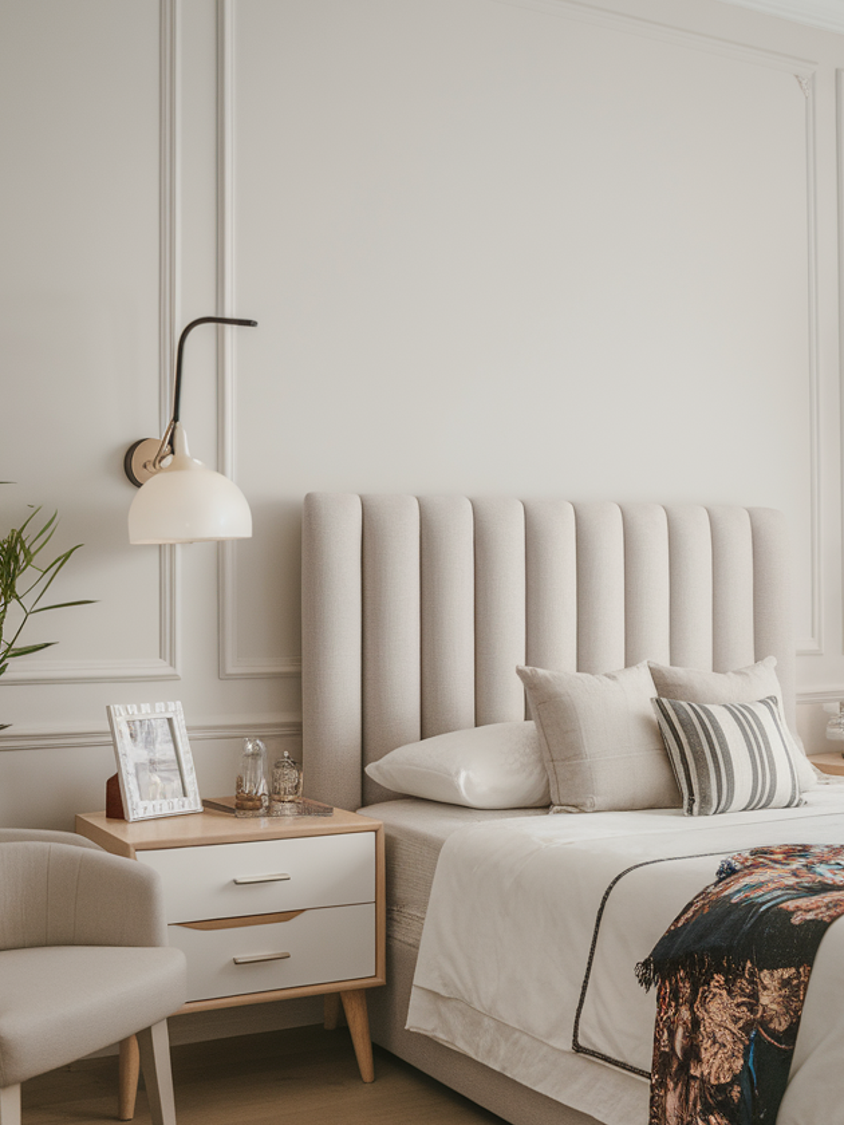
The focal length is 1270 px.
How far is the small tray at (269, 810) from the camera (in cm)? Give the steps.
Edge pixels: (202, 807), (333, 807)
True span ≈ 32.1 cm
Span in pixels = 333 - 202 = 131 px
Depth = focal length · true span / span in pixels = 1270 · 32.1 / 131 = 311.2 cm
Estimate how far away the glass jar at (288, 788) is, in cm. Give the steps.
Edge pixels: (287, 750), (283, 817)
True span ≈ 16.3 cm
Span in pixels = √((287 - 283)² + (817 - 750)²) = 67 px
Depth = focal length · true span / span in pixels = 1270 · 16.3 / 67 = 309.0 cm
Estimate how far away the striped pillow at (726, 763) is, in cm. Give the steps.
Edge pixels: (666, 750), (795, 750)
True span ≈ 31.6 cm
Span in pixels = 795 - 666 = 129 px
Depth = focal length · true span / span in pixels = 1270 · 31.6 / 129 = 311.1 cm
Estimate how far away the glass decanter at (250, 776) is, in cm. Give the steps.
Edge pixels: (251, 739), (251, 813)
True span ≈ 18.0 cm
Span in pixels = 813 - 739 = 74 px
Depth = focal length · true span / span in pixels = 1270 · 18.0 / 74 = 308.9 cm
